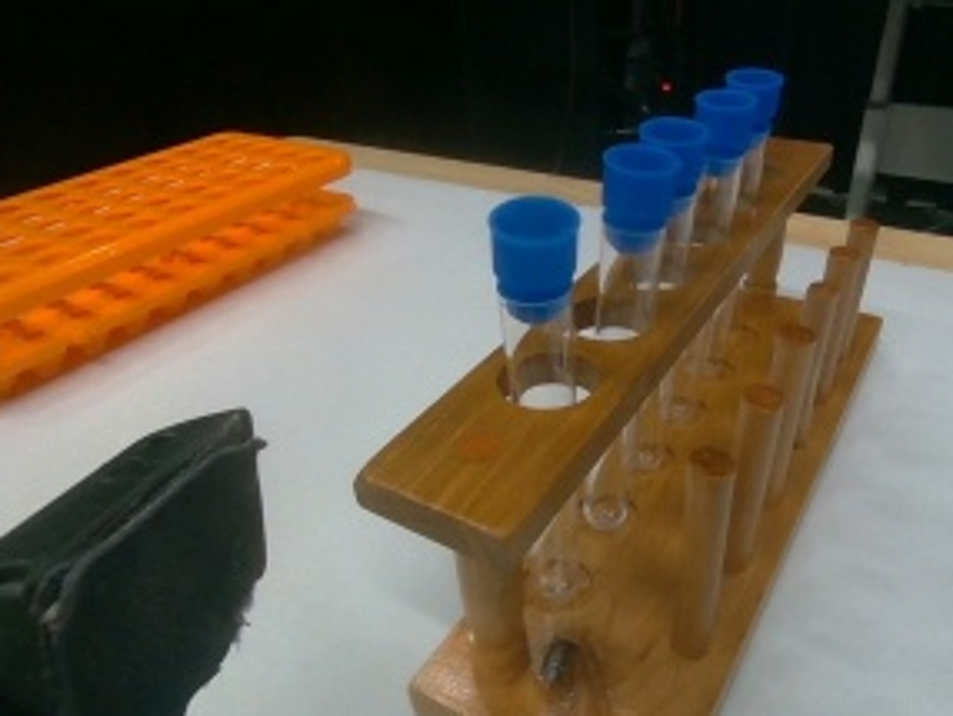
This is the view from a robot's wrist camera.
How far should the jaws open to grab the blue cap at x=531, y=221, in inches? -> 0.5in or so.
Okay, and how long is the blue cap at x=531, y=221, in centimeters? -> About 2.0cm.
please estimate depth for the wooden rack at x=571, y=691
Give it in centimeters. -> Maybe 17.2cm.
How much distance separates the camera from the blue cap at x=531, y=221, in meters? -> Around 0.134m.
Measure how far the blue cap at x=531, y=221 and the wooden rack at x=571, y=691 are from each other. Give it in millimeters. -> It's about 109mm.
